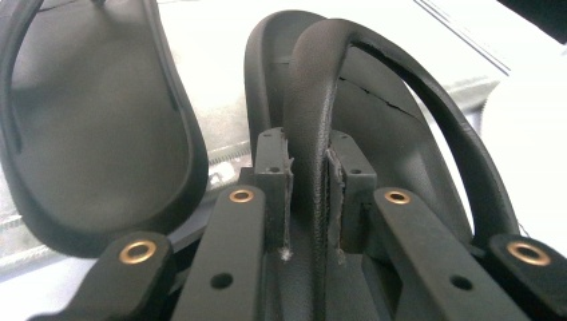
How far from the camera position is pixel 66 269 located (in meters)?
0.145

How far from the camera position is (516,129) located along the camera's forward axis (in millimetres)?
255

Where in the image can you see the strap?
(314, 134)

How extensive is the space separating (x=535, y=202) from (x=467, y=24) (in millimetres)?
247

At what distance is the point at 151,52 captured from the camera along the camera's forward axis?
191 mm

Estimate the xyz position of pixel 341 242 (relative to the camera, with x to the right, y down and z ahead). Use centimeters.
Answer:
(1.7, 2.4, 8.4)

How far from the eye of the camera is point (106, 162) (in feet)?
0.474

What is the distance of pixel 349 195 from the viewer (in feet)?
0.264

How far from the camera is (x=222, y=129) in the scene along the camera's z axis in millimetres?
207

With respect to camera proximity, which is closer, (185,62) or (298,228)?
(298,228)

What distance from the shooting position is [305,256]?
0.088 m

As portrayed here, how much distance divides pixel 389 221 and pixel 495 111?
0.880ft

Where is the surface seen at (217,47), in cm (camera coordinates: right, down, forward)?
(-5.9, -10.1, 25.8)

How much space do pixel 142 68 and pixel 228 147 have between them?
0.241 feet

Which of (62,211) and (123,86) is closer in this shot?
(62,211)

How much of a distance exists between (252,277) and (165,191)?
0.332ft

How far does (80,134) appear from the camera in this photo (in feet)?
0.499

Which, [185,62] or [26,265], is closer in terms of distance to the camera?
[26,265]
